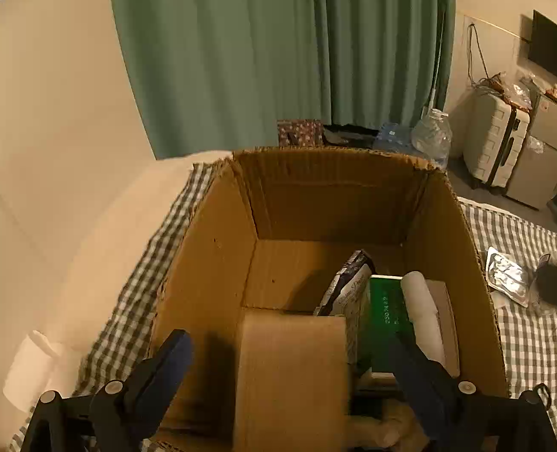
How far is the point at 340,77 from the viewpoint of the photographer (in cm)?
163.9

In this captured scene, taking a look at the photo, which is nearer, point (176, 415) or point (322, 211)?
point (176, 415)

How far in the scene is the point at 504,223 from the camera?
0.324 meters

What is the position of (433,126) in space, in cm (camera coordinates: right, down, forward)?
(82.2, -57.0, 117.1)

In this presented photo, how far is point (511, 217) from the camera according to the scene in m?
0.331

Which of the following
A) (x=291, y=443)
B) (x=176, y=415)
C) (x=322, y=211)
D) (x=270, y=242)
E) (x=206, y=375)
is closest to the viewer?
(x=291, y=443)

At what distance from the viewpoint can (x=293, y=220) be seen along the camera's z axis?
0.317 m

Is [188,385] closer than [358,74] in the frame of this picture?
Yes

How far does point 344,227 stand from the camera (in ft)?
1.020

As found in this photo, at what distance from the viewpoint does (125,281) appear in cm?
32.2

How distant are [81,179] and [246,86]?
0.725 meters

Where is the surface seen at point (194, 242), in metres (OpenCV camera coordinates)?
(-0.065, 0.011, 0.195)

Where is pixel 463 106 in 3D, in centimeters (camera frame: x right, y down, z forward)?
(125.0, -88.8, 134.9)

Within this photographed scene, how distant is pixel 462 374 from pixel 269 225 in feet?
0.873

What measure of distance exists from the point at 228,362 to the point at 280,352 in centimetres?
12.1

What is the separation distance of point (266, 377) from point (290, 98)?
1.555 metres

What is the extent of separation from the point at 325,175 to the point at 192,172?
29.4 centimetres

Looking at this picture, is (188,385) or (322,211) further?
(322,211)

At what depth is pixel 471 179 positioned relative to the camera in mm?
1367

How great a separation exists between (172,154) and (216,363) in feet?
2.152

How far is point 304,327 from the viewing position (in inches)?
6.21

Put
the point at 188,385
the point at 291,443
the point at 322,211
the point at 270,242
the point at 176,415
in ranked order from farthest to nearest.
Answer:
the point at 270,242 > the point at 322,211 > the point at 188,385 > the point at 176,415 > the point at 291,443

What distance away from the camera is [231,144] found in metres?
0.890
